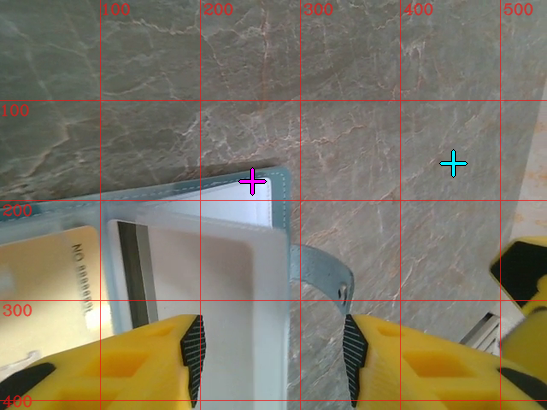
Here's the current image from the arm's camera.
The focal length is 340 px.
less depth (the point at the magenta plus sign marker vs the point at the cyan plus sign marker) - The point at the magenta plus sign marker.
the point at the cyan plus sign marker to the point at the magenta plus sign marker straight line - 23.2 cm.
